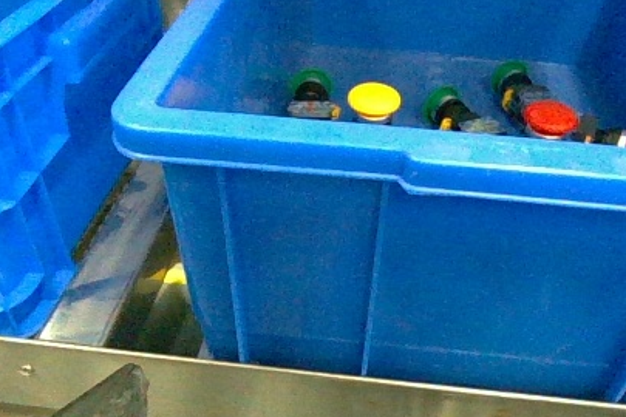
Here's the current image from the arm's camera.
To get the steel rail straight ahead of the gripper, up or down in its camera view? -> Down.
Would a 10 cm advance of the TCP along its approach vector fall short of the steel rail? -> Yep.
